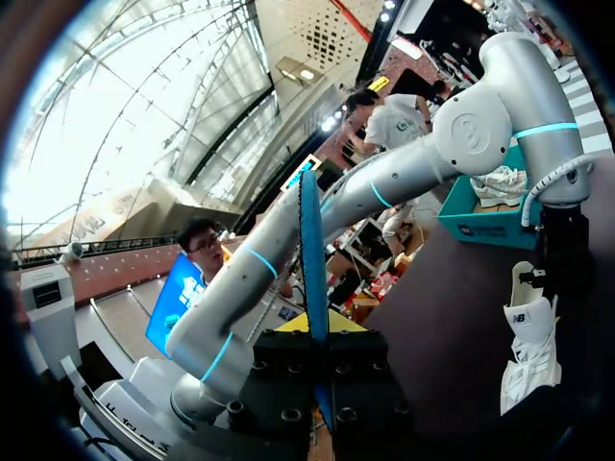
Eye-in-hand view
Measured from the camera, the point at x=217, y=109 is 424 centimetres away.
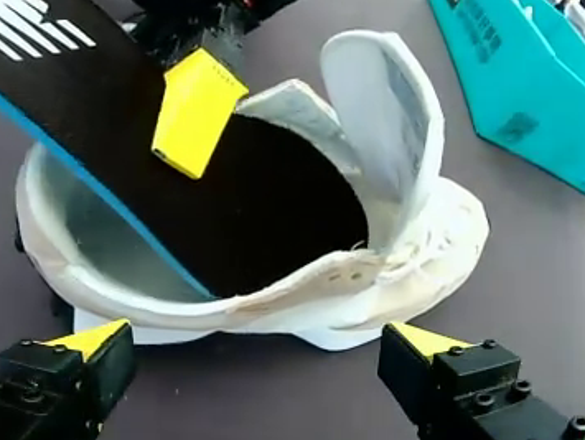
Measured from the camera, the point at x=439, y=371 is 8 centimetres away.
